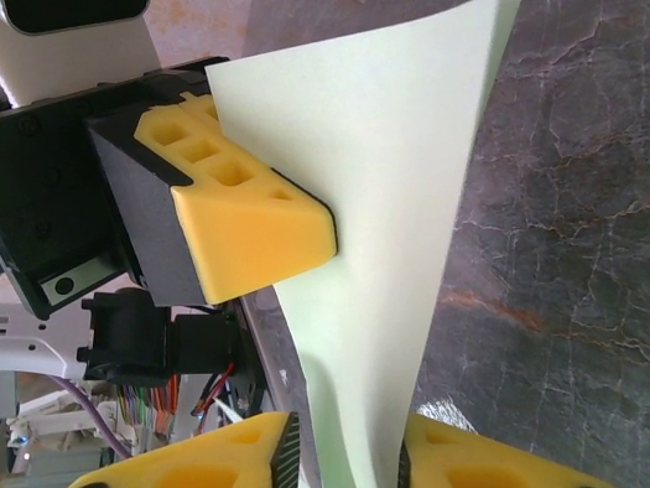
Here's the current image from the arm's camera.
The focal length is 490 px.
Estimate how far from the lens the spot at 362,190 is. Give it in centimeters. roughly 10.9 cm
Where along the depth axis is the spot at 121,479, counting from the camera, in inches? roughly 2.6 in
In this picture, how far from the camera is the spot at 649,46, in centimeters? roughly 13.0 cm
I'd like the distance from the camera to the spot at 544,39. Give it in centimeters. roughly 16.4 cm
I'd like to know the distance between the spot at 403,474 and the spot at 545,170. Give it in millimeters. roughly 122 mm
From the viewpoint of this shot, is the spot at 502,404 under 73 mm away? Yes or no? no
